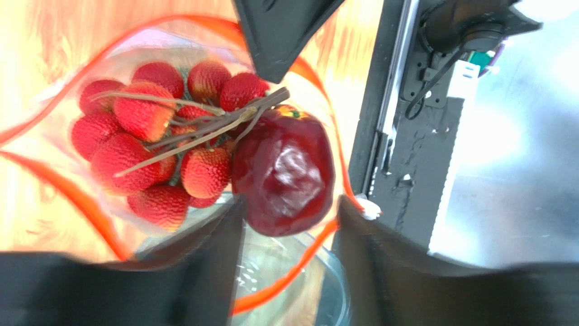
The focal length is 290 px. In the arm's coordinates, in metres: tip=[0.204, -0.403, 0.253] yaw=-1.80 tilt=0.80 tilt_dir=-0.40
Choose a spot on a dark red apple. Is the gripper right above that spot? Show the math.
Dark red apple: pixel (285, 173)
Going straight down, the gripper lands at: (291, 202)
Error right in the image ≈ -0.003 m
Error up in the image ≈ 0.016 m
Image right, in the arm's axes = (cos(yaw), sin(yaw)) = (cos(-1.80), sin(-1.80)) = (-0.227, -0.974)
Image up, in the arm's axes = (-sin(yaw), cos(yaw)) = (0.974, -0.227)
Move = error right * image right + error up * image up = -0.003 * (-0.227, -0.974) + 0.016 * (0.974, -0.227) = (0.016, -0.001) m
Goal = tip + move = (0.204, -0.403) + (0.016, -0.001) = (0.220, -0.404) m
Distance to move = sqrt(0.016^2 + (-0.001)^2) = 0.016 m
Lined up (within 0.02 m)? 0.016 < 0.02, so yes
